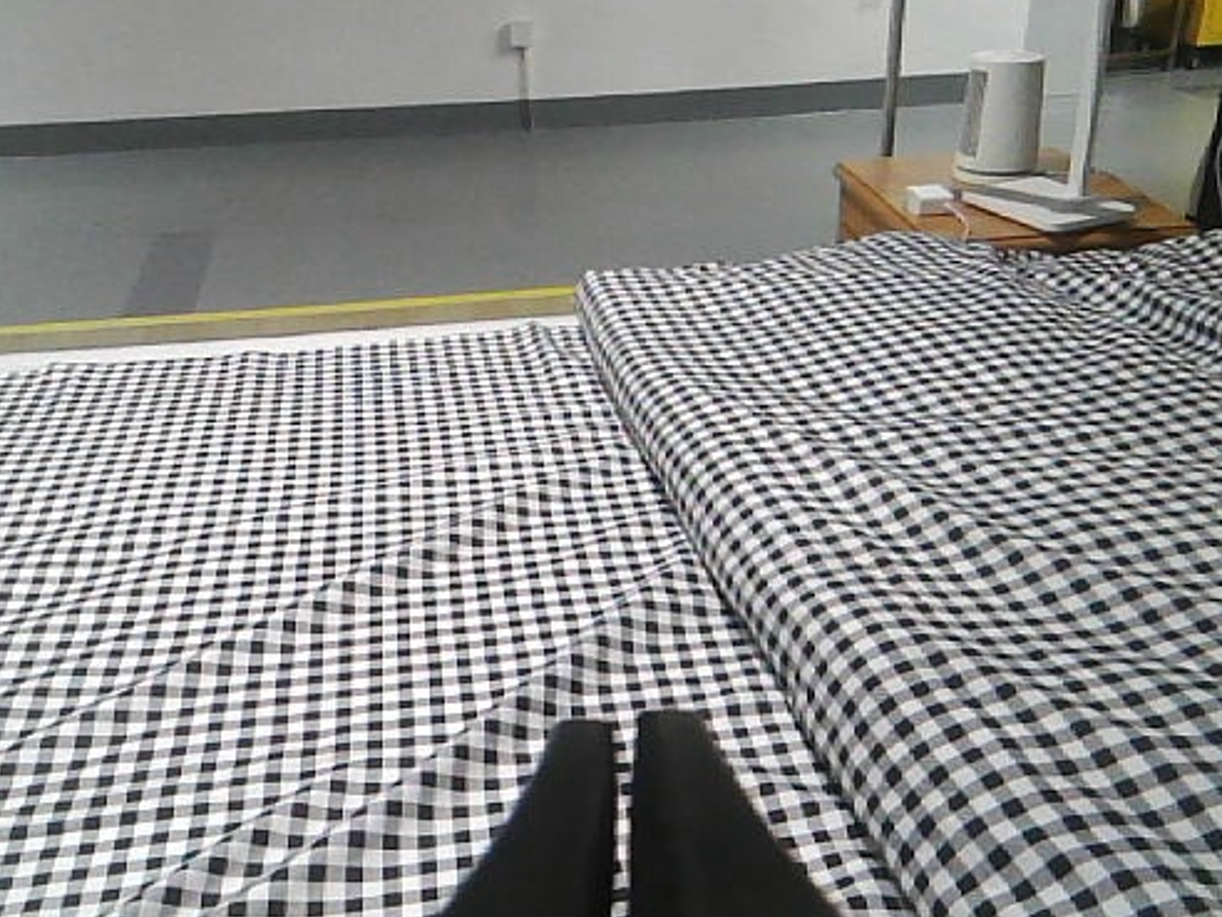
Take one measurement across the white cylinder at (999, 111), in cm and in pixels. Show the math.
Real size ≈ 11.4 cm
Opposite edges: (966, 109), (1040, 115)
Size in pixels = √((1040 - 966)² + (115 - 109)²) = 74 px
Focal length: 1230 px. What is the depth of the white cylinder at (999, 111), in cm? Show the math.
Distance = focal length × real size / size in pixels = 1230 × 11.4 / 74 = 189.5 cm
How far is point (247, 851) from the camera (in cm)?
71.1
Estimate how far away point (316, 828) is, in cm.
72.9
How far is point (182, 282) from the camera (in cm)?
328.0
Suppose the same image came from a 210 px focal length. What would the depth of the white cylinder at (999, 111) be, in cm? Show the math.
Distance = focal length × real size / size in pixels = 210 × 11.4 / 74 = 32.4 cm
